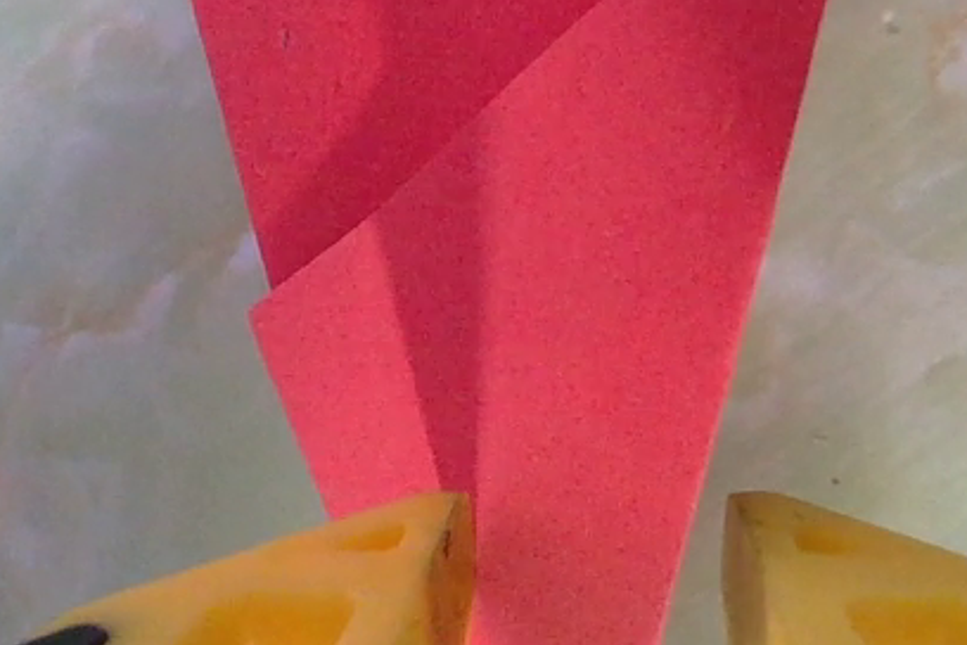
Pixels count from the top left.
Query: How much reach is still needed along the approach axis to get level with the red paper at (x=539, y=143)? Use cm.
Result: Close to 2.4 centimeters.
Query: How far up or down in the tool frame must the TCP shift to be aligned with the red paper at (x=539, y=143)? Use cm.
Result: The gripper should go 2.7 centimeters up.
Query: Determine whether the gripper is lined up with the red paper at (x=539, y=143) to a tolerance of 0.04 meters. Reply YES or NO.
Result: YES
